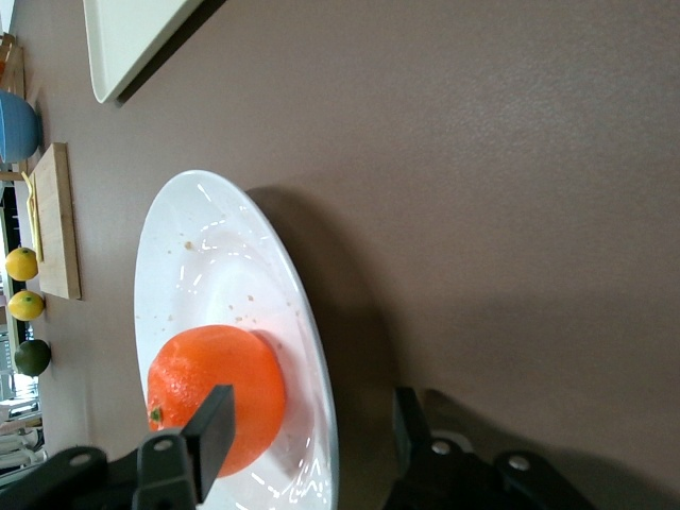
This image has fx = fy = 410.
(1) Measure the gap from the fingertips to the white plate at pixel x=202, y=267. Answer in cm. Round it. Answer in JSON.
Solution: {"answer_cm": 14}
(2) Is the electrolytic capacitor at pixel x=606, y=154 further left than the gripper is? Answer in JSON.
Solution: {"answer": null}
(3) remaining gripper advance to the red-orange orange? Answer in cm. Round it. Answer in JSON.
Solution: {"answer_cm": 4}
